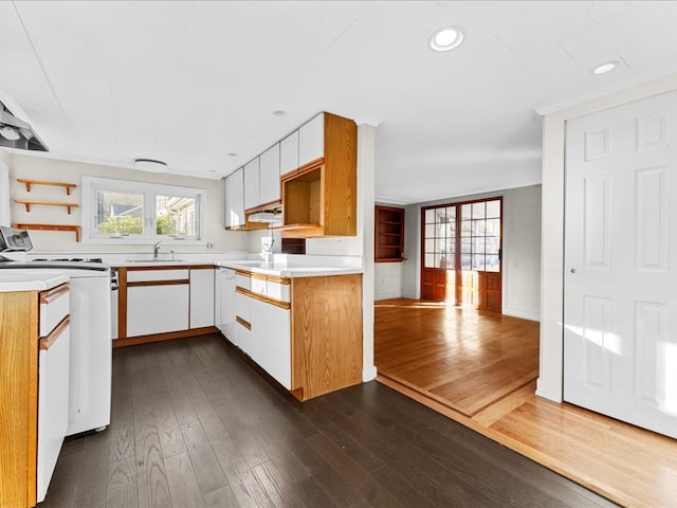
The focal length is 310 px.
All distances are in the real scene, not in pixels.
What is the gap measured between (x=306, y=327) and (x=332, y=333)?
25cm

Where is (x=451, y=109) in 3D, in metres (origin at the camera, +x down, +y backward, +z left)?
(-1.11, -2.41, -0.86)

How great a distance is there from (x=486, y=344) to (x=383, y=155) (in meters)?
2.46

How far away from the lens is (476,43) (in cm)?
163

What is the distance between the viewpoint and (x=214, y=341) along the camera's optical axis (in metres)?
3.64

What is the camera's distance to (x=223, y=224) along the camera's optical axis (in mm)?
4781

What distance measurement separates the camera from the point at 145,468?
1.54m

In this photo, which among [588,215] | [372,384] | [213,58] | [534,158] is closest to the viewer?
[213,58]

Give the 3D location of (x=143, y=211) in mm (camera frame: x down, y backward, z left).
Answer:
(-578, -4238, 2634)

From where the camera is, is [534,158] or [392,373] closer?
[392,373]

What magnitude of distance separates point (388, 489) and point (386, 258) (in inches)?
224

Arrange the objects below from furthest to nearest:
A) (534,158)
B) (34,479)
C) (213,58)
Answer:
1. (534,158)
2. (213,58)
3. (34,479)

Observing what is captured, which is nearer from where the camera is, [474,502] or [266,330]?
[474,502]

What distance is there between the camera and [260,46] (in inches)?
66.1

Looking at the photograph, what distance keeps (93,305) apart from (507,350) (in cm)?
364

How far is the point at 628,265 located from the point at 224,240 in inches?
180

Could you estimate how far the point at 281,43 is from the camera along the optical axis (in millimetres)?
1655

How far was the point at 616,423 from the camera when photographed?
77.8 inches

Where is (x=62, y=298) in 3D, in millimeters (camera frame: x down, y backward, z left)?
(217, -1514, 1328)

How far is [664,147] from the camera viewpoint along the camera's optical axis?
6.01ft

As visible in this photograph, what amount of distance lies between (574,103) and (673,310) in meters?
1.44

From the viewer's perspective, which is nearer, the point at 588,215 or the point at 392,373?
the point at 588,215

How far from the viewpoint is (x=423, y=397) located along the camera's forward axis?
2.30 metres
